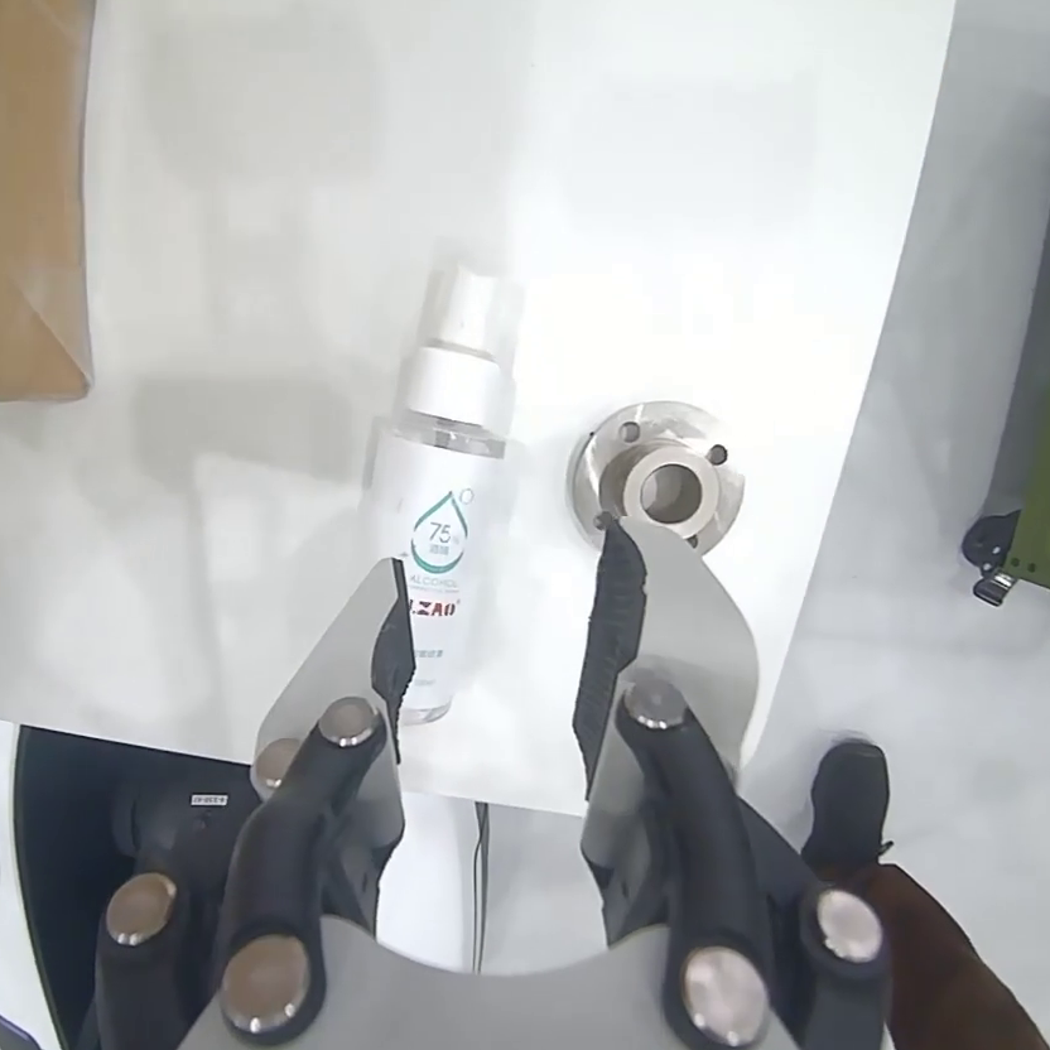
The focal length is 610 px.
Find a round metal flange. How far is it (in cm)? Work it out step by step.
Location: (658, 460)
Opposite edges: (573, 465), (744, 483)
Apparent size = sqrt((744 - 573)**2 + (483 - 465)**2) = 172 px
Physical size ~ 5.7 cm
Distance = focal length * physical size / apparent size = 610 * 5.7 / 172 = 20.2 cm
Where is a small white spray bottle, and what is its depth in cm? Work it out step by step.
Location: (438, 456)
Opposite edges: (370, 486), (498, 505)
Apparent size = sqrt((498 - 370)**2 + (505 - 486)**2) = 129 px
Physical size ~ 4.1 cm
Distance = focal length * physical size / apparent size = 610 * 4.1 / 129 = 19.4 cm
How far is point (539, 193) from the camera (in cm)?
19.3
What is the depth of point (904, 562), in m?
0.830
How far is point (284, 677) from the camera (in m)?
0.236
